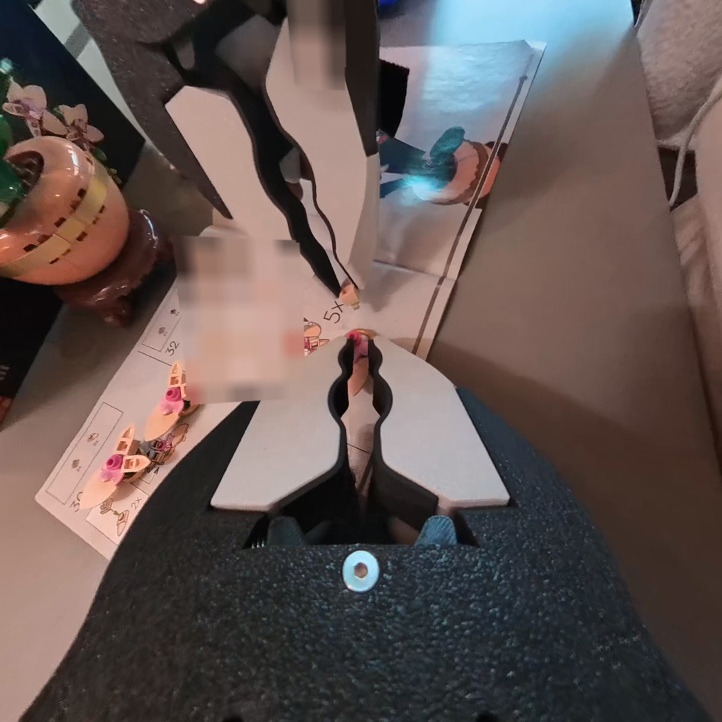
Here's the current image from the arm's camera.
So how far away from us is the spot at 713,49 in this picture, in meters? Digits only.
0.150

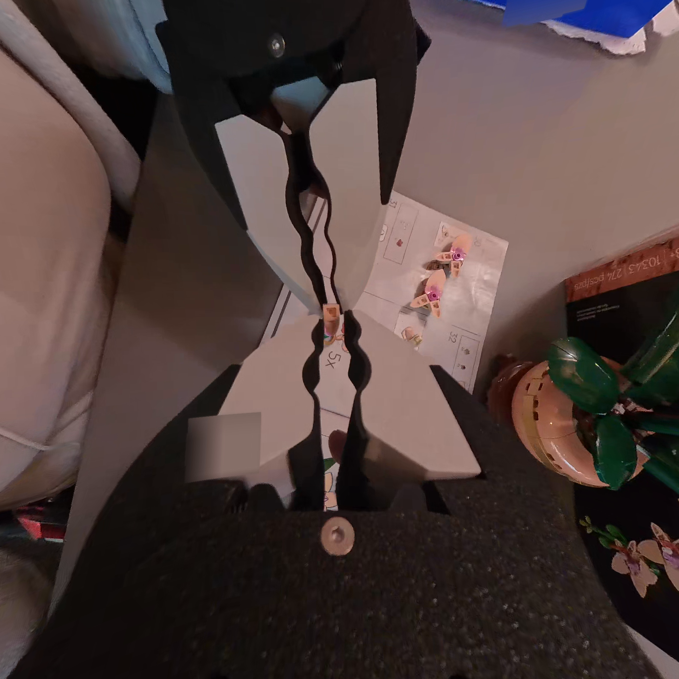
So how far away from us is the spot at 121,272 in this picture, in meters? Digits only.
0.211

